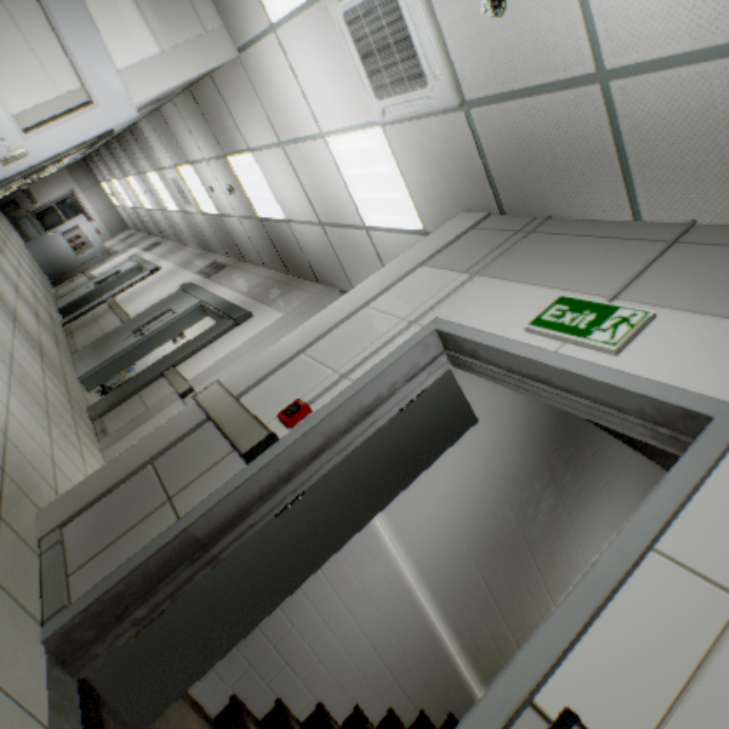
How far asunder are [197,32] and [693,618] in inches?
230

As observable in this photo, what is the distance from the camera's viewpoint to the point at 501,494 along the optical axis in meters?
4.73

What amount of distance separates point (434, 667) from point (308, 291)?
458 cm

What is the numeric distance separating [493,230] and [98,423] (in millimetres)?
5449

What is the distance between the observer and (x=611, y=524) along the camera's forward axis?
5696mm

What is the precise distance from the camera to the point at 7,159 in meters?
4.38

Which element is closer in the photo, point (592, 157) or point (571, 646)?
point (571, 646)

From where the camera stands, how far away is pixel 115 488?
2999 millimetres

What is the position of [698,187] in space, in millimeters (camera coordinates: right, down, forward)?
(1580, -848, 2538)

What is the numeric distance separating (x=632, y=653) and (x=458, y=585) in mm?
3484

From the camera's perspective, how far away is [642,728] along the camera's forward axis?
128 cm

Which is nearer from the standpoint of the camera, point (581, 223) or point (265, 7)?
point (581, 223)

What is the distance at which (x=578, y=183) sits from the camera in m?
3.07

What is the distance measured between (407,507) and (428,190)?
2391mm

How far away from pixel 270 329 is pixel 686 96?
5396mm

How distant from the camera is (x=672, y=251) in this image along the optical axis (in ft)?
8.45

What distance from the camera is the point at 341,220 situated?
5794 millimetres

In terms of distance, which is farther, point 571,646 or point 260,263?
point 260,263

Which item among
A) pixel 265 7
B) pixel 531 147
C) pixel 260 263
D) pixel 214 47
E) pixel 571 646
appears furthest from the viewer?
pixel 260 263

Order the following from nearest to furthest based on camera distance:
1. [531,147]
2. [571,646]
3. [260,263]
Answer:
[571,646]
[531,147]
[260,263]

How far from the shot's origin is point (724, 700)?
1.26 metres

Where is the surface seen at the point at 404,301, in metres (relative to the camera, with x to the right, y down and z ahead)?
(0.24, -0.40, 3.33)

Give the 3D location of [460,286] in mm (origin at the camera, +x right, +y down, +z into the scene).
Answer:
(547, -464, 3151)
